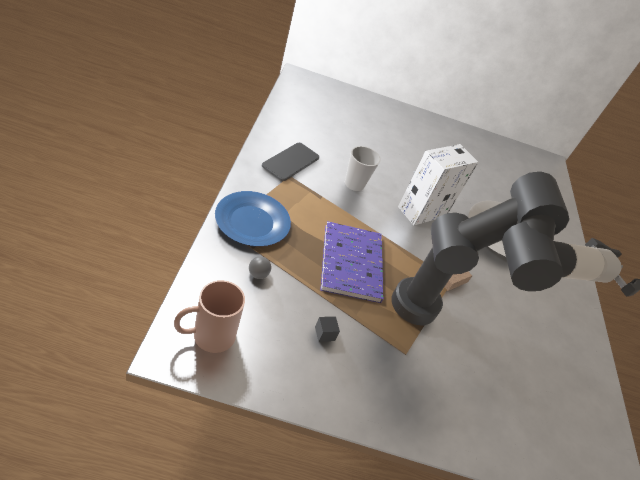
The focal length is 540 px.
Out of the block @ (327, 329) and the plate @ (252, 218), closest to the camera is the block.
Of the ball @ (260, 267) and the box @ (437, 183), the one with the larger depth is the box.
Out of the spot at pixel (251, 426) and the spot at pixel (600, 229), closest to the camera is the spot at pixel (251, 426).
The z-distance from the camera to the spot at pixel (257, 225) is 1.10 m.
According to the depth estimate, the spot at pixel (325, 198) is 1.22 m from the camera.
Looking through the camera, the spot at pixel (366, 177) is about 1.23 m away.
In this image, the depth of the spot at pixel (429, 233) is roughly 1.23 m.
